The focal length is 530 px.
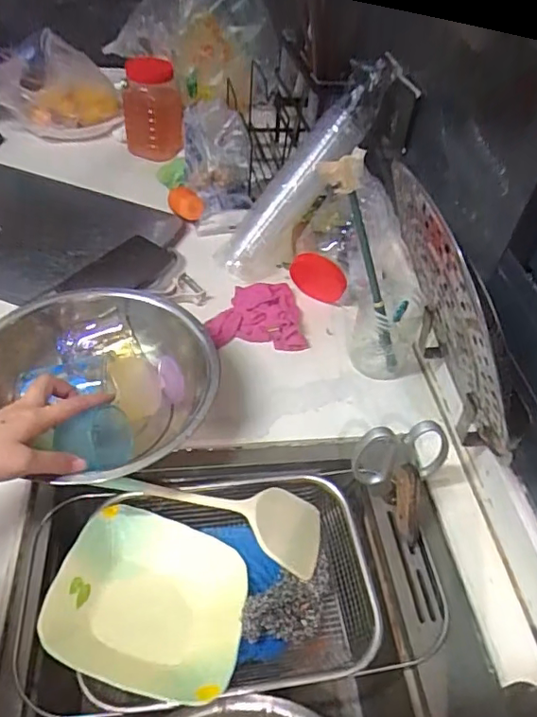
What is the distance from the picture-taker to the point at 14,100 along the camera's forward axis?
109.9 centimetres

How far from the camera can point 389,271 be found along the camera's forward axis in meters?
0.901

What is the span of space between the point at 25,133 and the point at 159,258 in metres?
0.559

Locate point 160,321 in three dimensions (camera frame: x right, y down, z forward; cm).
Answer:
(-14.5, -5.0, 71.2)

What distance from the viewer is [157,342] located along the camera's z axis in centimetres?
72.5

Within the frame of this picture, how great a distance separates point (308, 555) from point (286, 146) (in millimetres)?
958

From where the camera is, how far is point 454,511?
62.1 cm

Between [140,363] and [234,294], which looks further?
[234,294]

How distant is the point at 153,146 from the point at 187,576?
100.9 centimetres

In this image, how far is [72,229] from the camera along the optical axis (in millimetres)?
870

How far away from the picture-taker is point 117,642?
1.628ft

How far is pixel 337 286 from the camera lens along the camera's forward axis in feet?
2.724

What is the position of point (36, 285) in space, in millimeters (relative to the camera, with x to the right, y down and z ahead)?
(-347, -109, 794)

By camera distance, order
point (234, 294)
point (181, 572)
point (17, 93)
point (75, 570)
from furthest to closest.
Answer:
point (17, 93)
point (234, 294)
point (181, 572)
point (75, 570)

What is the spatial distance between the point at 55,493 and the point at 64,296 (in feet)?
0.822

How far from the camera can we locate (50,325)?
705 millimetres

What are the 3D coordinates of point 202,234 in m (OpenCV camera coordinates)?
(-0.118, -0.223, 0.953)

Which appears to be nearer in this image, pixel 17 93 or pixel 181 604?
pixel 181 604

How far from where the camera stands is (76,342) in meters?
0.648

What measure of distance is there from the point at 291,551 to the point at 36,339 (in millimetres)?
408

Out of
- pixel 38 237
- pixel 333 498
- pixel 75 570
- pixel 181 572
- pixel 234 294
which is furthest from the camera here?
pixel 38 237

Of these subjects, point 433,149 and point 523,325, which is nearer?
point 523,325

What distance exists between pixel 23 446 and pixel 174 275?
0.431 meters
